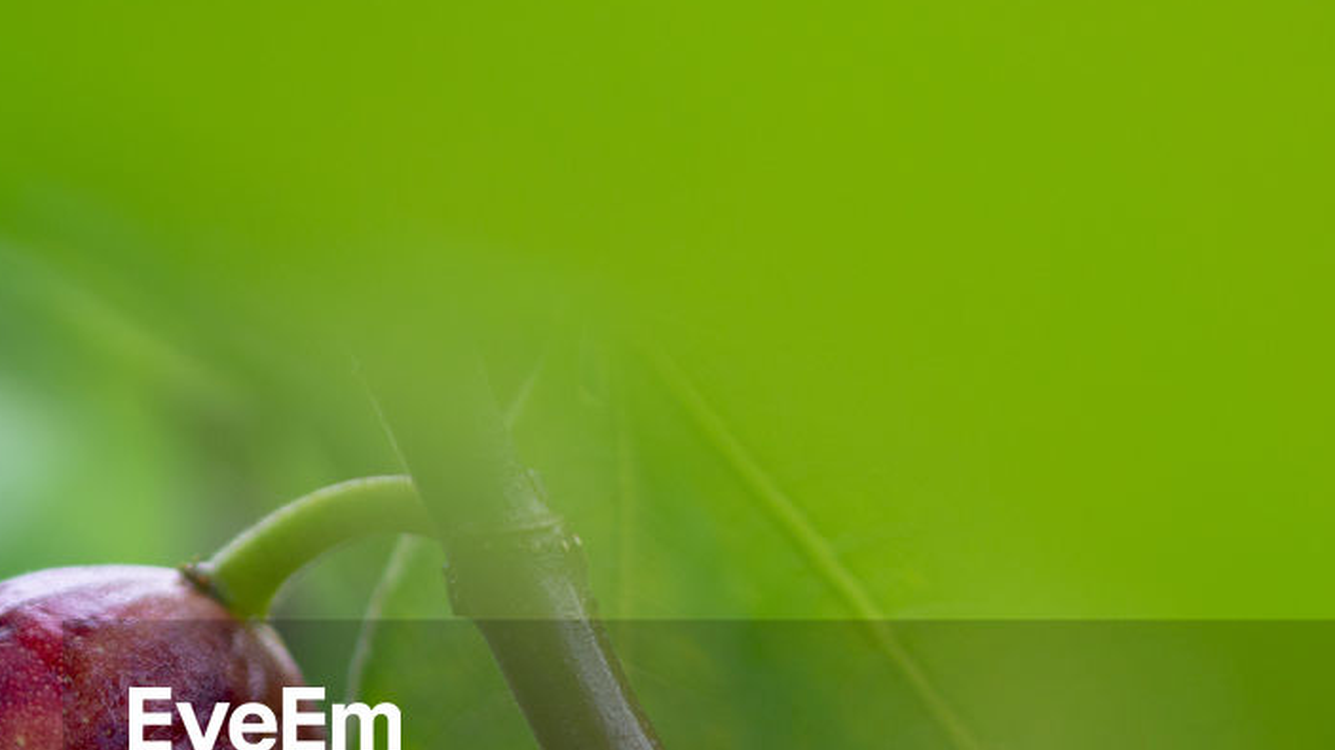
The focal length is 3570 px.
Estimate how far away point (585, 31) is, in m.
0.114
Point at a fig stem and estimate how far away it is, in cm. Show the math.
Location: (306, 538)
Edges: (204, 587), (416, 487)
Apparent size = √((416 - 204)² + (587 - 487)²) = 234 px
Actual size ≈ 1.6 cm
Depth = focal length · actual size / apparent size = 3570 · 1.6 / 234 = 24.4 cm
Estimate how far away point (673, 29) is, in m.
0.113
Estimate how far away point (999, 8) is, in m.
0.112
